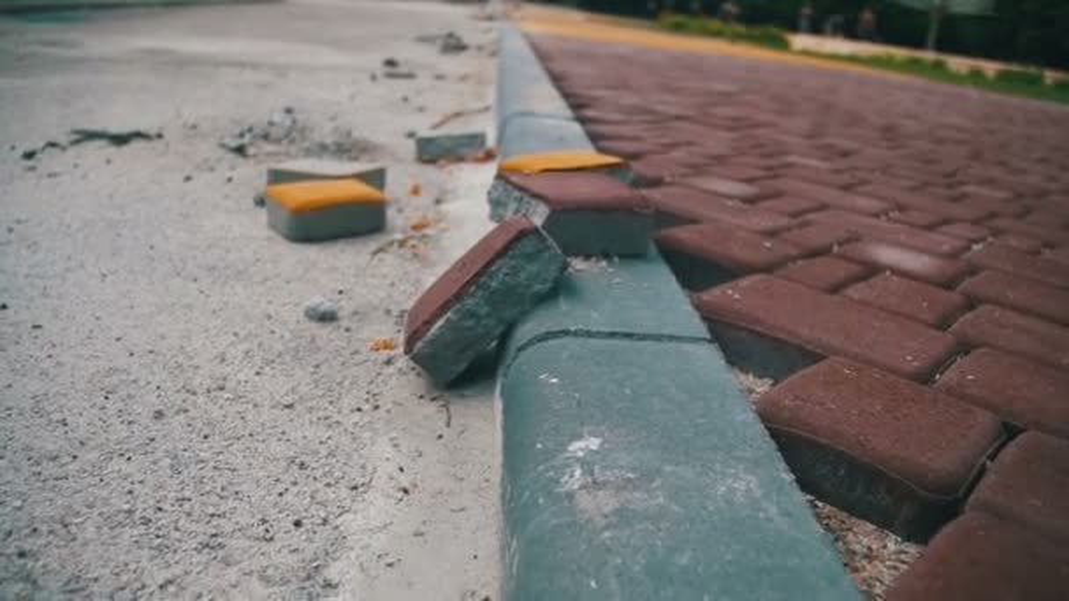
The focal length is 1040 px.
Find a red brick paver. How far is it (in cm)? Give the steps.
Position in the image: (879, 443)
Edge pixels: (758, 401), (974, 477)
Span in pixels = √((974 − 758)² + (477 − 401)²) = 229 px
Real span ≈ 12.8 cm
Depth = focal length × real span ÷ span in pixels = 1040 × 12.8 ÷ 229 = 58.1 cm
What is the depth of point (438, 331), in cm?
68.7
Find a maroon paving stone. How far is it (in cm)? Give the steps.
Position in the image: (820, 325)
Edge pixels: (693, 301), (950, 354)
Span in pixels = √((950 − 693)² + (354 − 301)²) = 262 px
Real span ≈ 18.2 cm
Depth = focal length × real span ÷ span in pixels = 1040 × 18.2 ÷ 262 = 72.2 cm
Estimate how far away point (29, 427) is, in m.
0.624
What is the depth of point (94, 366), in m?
0.698
